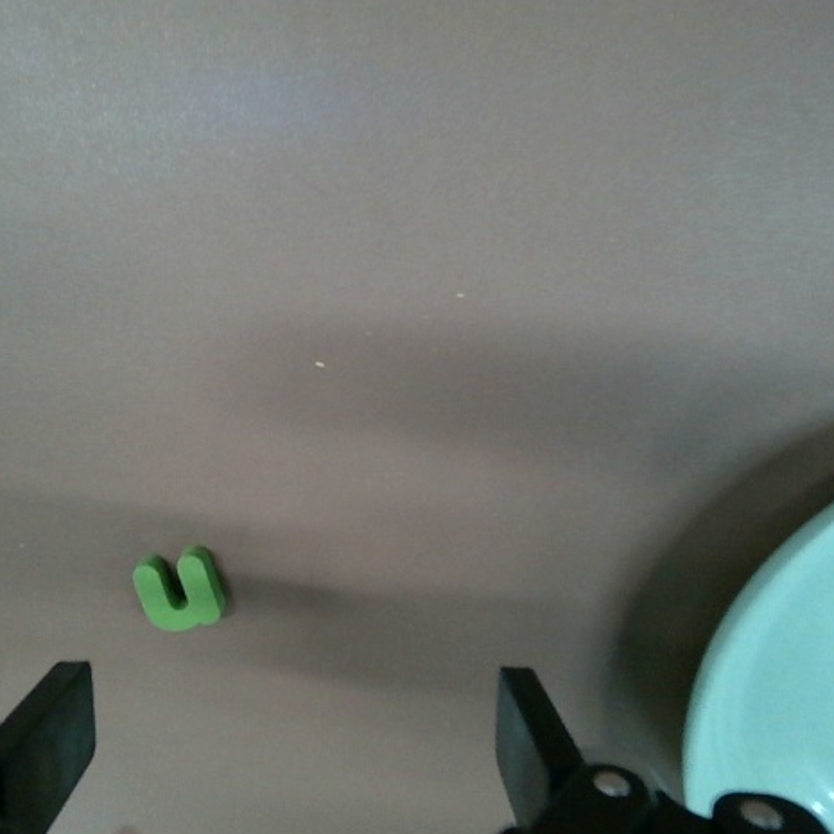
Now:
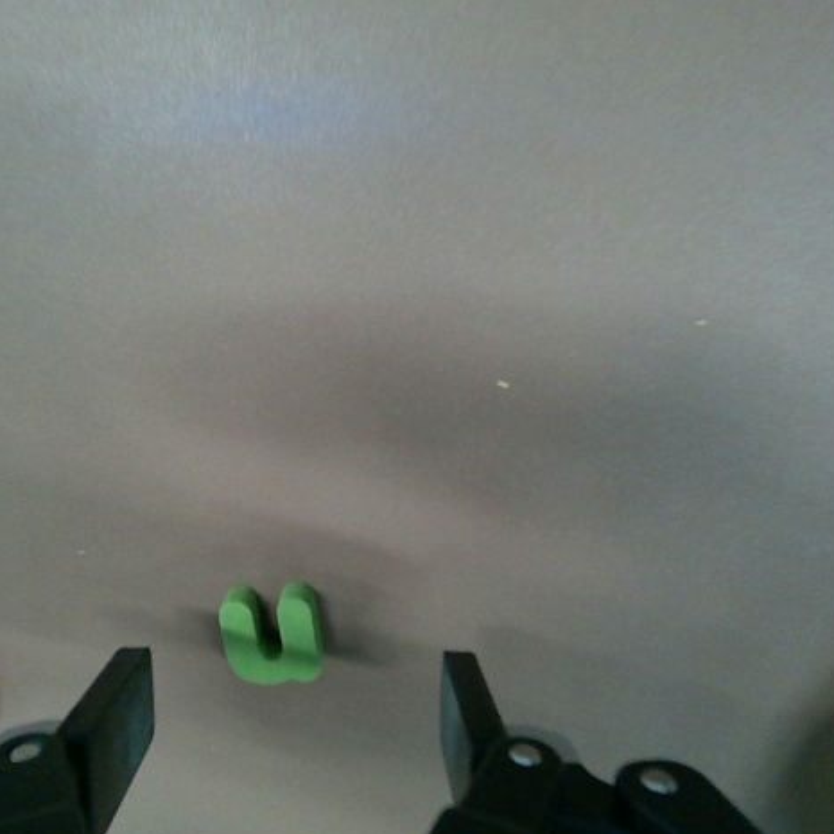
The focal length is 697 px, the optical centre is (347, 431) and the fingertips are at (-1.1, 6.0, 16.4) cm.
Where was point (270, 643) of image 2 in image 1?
[177, 597]
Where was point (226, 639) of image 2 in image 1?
[142, 598]
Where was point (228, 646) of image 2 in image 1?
[145, 603]
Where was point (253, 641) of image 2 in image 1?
[163, 596]
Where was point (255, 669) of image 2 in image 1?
[169, 619]
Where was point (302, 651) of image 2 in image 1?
[203, 600]
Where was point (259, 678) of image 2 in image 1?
[173, 626]
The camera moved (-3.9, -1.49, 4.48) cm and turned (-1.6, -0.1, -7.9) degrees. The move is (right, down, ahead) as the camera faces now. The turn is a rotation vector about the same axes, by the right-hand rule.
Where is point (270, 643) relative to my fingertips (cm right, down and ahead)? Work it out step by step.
Match in image 1: (177, 597)
Lens distortion: small
Corrected for the turn = (177, 597) rotated by (1.6, 0.1, 7.9) degrees = (160, 552)
Parallax in x = 160 − 270 = -110 px
Pixels from centre = 160 − 347 = -187 px
Depth = (focal length × move right − pixels from centre × move ahead) / parallax = (697 × (-3.9) − (-187) × 4.48) / (-110) = (-2718.3 − (-837.76)) / (-110) = -1880.54 / (-110) = 17.1 cm
Right of the camera = (x − centre x) × depth / focal length = (270 − 347) × 17.1 / 697 = -1.9 cm
Down from the camera = (y − centre y) × depth / focal length = (643 − 431) × 17.1 / 697 = 5.2 cm
Offset = (right, down, depth) − fingertips = (-1.9, 5.2, 17.1) − (-1.1, 6.0, 16.4) = (-0.8, -0.8, 0.7) cm
Between the fingers? maybe
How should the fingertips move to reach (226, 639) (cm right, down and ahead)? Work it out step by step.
Match in image 1: (142, 598)
Lens distortion: small
Corrected for the turn = (142, 598) rotated by (1.6, 0.1, 7.9) degrees = (125, 548)
Parallax in x = 125 − 226 = -101 px
Pixels from centre = 125 − 347 = -222 px
Depth = (focal length × move right − pixels from centre × move ahead) / parallax = (697 × (-3.9) − (-222) × 4.48) / (-101) = (-2718.3 − (-994.56)) / (-101) = -1723.74 / (-101) = 17.1 cm
Right of the camera = (x − centre x) × depth / focal length = (226 − 347) × 17.1 / 697 = -3.0 cm
Down from the camera = (y − centre y) × depth / focal length = (639 − 431) × 17.1 / 697 = 5.1 cm
Offset = (right, down, depth) − fingertips = (-3.0, 5.1, 17.1) − (-1.1, 6.0, 16.4) = (-1.9, -0.9, 0.7) cm
Between the fingers? maybe
